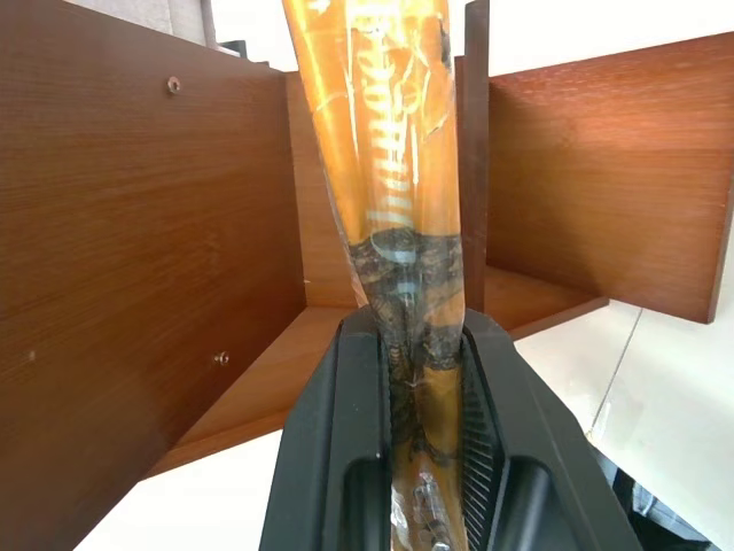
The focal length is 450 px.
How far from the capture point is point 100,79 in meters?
0.160

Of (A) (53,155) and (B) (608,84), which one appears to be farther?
(B) (608,84)

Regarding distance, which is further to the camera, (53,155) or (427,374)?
(53,155)

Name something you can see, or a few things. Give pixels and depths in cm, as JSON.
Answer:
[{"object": "glossy cover", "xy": [384, 150], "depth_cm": 6.4}]

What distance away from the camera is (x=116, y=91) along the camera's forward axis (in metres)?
0.169

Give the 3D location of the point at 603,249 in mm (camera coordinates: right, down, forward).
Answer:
(166, -20, 315)

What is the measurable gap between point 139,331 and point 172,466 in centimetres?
6.8

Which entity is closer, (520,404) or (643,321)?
(520,404)

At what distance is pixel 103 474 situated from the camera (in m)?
0.177

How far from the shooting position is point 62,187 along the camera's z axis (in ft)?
0.490

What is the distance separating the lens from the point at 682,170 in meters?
0.262

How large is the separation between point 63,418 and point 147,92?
5.14 inches

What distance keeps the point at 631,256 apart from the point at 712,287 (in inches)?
1.96

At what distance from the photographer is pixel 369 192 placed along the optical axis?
6.6 centimetres

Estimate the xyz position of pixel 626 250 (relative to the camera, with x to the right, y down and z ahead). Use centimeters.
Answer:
(17.5, -1.8, 30.1)

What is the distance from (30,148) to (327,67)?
122 mm

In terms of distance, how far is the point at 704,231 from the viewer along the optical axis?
0.849 feet

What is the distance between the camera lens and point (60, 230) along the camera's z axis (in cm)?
14.9
